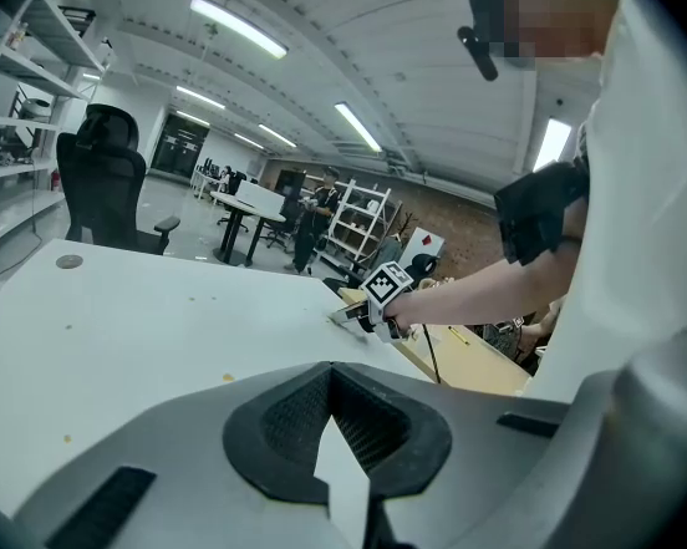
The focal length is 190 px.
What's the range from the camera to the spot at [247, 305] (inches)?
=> 14.1 inches
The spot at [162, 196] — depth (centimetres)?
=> 301.6 centimetres
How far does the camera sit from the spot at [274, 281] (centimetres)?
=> 51.8 centimetres
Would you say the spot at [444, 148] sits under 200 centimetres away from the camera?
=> No
